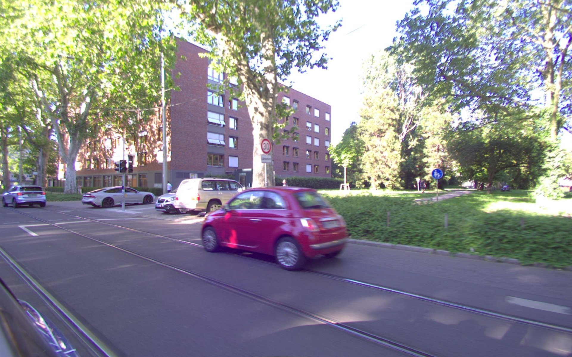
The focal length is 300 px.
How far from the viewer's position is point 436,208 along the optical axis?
8.73 metres

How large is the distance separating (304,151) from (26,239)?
5724 centimetres

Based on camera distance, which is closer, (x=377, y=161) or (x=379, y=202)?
(x=379, y=202)

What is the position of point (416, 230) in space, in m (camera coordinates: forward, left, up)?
(7.78, -3.54, -1.34)

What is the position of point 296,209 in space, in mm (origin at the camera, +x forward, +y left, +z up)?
(5298, -270, -549)

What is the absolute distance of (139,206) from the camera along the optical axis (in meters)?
20.8

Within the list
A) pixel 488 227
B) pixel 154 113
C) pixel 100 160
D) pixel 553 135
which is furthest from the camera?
pixel 100 160

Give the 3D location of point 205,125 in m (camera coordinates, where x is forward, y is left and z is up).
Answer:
(43.05, 11.03, 7.31)

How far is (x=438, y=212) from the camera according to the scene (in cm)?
807

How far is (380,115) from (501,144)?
45.9ft

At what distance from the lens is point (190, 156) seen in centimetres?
4090

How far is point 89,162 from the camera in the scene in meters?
54.5

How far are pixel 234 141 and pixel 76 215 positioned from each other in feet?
110

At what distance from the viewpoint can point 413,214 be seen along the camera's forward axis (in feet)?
28.5

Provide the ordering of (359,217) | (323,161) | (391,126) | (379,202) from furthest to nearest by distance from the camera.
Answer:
(323,161) → (391,126) → (379,202) → (359,217)

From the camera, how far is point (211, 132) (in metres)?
44.0

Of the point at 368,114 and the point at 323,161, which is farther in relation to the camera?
the point at 323,161

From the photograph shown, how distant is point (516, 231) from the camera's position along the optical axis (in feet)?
21.2

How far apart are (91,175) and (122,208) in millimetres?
41423

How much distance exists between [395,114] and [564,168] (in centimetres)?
2170

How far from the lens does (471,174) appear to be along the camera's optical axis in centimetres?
5407

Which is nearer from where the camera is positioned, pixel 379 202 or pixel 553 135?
pixel 379 202

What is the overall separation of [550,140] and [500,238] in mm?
22077
